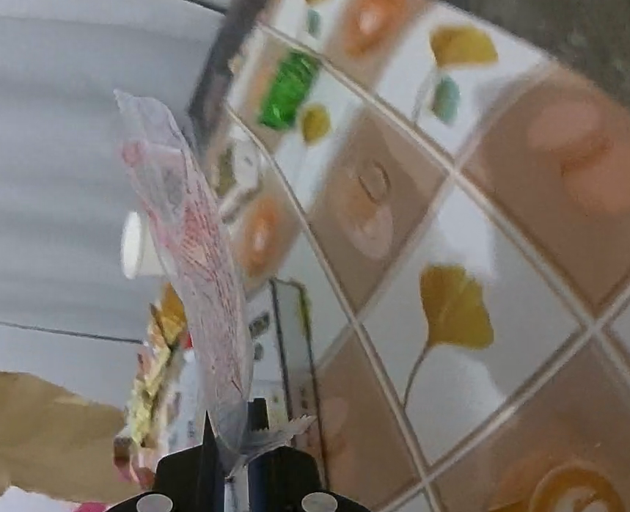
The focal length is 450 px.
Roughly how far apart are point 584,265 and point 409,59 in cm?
14.4

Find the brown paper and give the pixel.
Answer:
(32,434)

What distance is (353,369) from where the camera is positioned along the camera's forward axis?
21.7cm

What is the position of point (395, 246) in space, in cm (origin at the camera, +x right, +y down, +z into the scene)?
(3.8, -0.5, 21.1)

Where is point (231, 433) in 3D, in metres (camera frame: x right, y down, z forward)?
(-0.018, 0.041, 0.096)

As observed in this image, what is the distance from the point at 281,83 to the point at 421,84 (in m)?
0.126

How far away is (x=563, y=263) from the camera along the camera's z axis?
138 millimetres

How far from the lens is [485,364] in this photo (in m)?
0.157

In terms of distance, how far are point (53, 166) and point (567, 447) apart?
1.107m

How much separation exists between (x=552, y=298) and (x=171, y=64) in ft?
3.163

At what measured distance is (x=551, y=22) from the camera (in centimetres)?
59.0

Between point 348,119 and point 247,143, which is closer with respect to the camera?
point 348,119

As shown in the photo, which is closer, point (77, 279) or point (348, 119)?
point (348, 119)

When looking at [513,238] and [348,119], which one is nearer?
[513,238]

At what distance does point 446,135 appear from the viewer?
195mm

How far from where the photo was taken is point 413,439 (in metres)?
0.175

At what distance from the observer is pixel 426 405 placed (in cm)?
17.5

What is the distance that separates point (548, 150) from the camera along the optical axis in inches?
5.91
